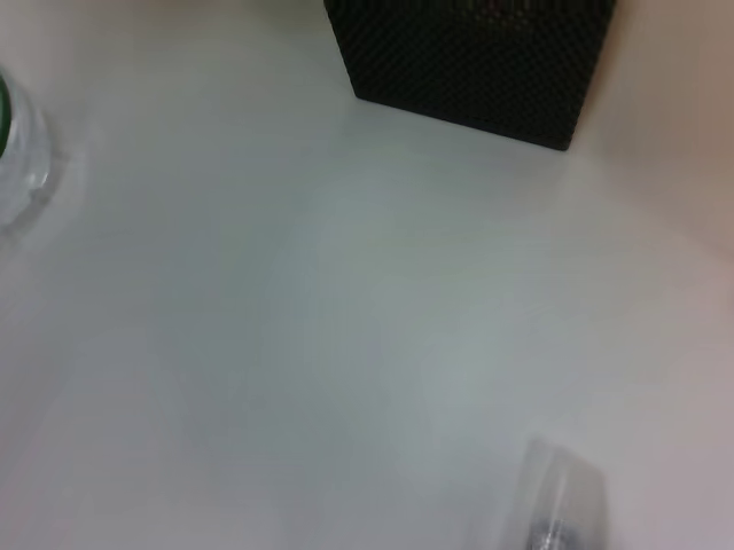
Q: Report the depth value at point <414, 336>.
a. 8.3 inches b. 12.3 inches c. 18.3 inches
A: a.
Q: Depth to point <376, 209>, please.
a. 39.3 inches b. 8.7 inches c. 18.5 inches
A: b.
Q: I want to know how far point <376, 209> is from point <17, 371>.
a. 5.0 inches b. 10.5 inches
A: a.
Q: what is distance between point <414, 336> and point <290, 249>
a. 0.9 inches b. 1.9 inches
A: b.
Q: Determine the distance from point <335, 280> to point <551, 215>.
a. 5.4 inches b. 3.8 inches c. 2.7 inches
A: c.
